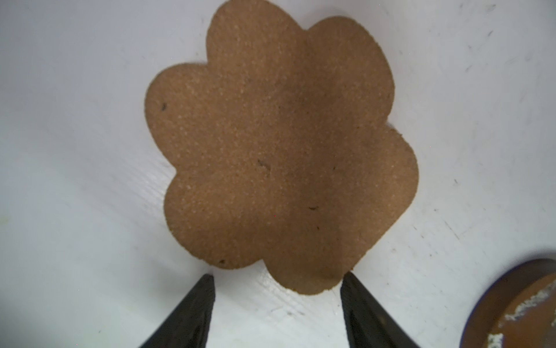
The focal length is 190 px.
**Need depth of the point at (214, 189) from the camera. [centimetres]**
The point at (214, 189) sits about 8.5 centimetres away.

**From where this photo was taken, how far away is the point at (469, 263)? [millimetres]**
Depth: 124 millimetres.

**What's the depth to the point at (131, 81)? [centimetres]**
I'd say 7.8 centimetres.

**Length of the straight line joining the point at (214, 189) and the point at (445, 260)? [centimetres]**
approx 14.3 centimetres

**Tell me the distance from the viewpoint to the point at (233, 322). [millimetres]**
About 104 millimetres from the camera.

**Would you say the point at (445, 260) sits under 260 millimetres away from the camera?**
Yep

